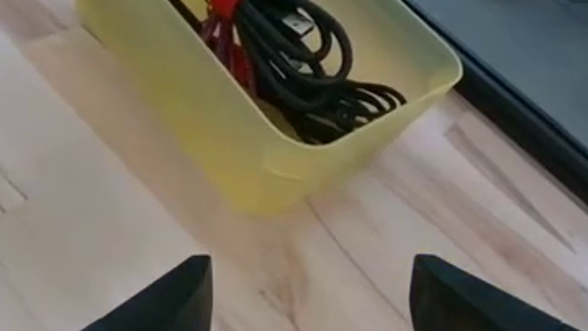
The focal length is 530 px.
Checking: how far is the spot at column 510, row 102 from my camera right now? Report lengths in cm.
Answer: 36.6 centimetres.
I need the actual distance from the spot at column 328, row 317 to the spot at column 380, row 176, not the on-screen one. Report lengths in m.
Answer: 0.095 metres.
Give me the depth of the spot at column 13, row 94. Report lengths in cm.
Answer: 24.3 centimetres.
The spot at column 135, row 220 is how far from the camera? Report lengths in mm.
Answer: 227 millimetres.
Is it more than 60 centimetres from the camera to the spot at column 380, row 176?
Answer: No.
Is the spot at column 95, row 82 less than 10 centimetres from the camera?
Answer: No.
